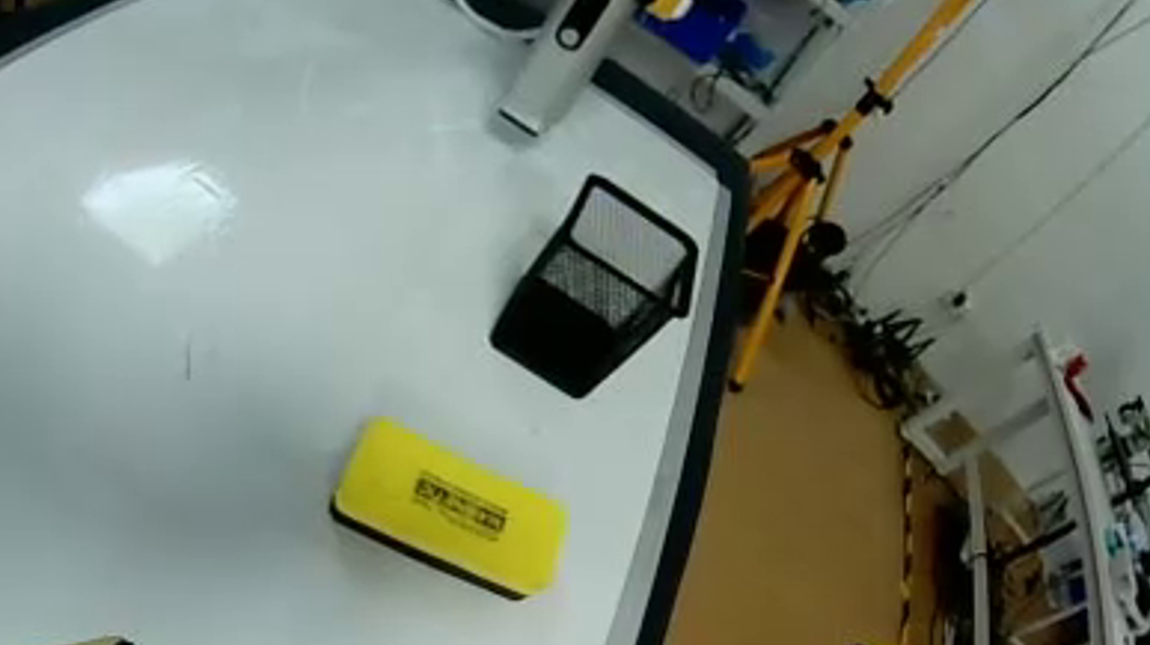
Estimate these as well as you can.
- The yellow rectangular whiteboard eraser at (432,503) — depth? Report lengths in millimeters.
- 280mm
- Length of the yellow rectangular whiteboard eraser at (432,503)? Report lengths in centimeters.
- 10.8cm
